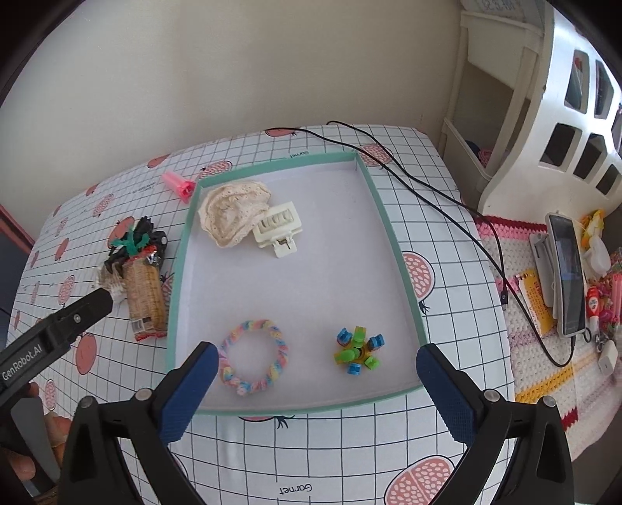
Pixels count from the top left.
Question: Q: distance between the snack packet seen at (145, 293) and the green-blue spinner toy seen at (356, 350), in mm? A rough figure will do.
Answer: 221

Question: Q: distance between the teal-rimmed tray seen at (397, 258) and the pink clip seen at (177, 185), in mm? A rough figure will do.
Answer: 335

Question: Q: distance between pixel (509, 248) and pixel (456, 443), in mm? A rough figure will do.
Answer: 250

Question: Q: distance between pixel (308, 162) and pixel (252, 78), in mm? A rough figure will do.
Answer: 272

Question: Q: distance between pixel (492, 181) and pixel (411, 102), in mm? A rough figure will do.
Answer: 300

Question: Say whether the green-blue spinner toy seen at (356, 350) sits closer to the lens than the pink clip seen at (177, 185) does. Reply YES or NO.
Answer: YES.

